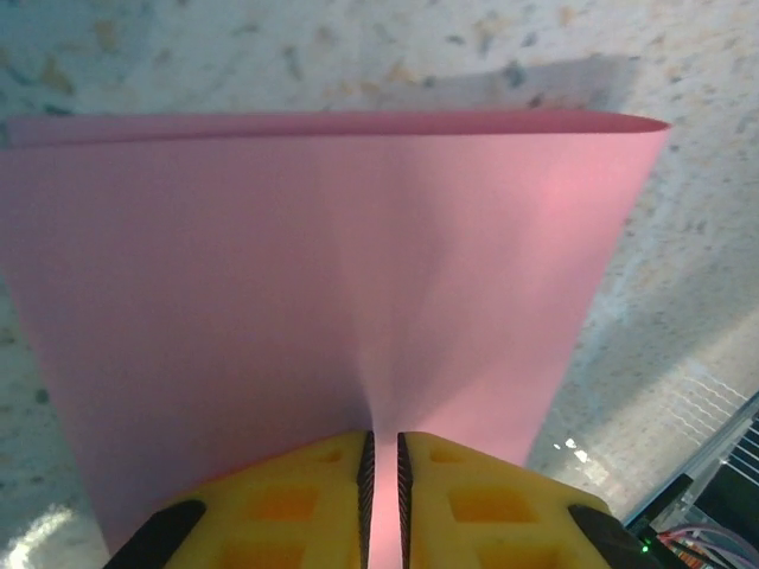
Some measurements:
Q: The distance from the gripper fingertips to the pink sheet at (x=241, y=289) is what?
A: 52mm
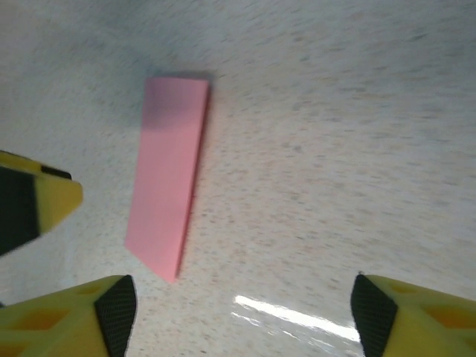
Q: The distance from the gripper fingertips to the pink paper at (x=174, y=108) is what?
A: 246mm
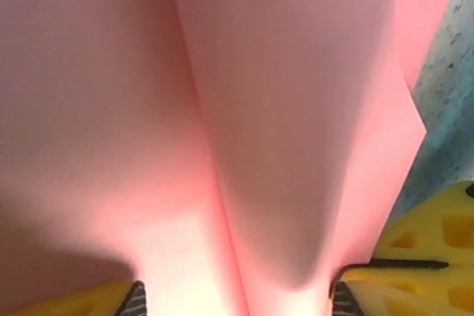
Q: The distance from the gripper fingertips to the pink sheet at (x=127, y=0) is what?
A: 56mm
